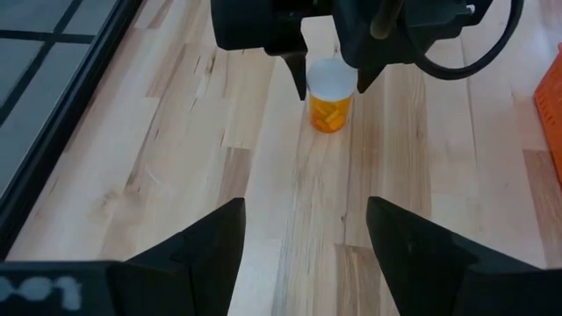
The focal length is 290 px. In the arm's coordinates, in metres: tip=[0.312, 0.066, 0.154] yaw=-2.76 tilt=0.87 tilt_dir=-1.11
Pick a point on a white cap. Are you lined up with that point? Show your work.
White cap: at (332, 75)
Spot straight below the gripper: (312, 272)
Gap right in the picture ≈ 0.024 m
Gap up in the picture ≈ 0.152 m
Picture right, in the arm's axes = (cos(yaw), sin(yaw)) = (cos(-2.76), sin(-2.76)) = (-0.928, -0.372)
Picture up, in the arm's axes = (-sin(yaw), cos(yaw)) = (0.372, -0.928)
Move = gap right × picture right + gap up × picture up = 0.024 × (-0.928, -0.372) + 0.152 × (0.372, -0.928) = (0.034, -0.150) m
New position = tip + move = (0.312, 0.066) + (0.034, -0.150) = (0.346, -0.084) m
Distance to move = √(0.034² + (-0.150)²) = 0.154 m
Lined up (within 0.02 m)? 0.154 ≥ 0.02, so no
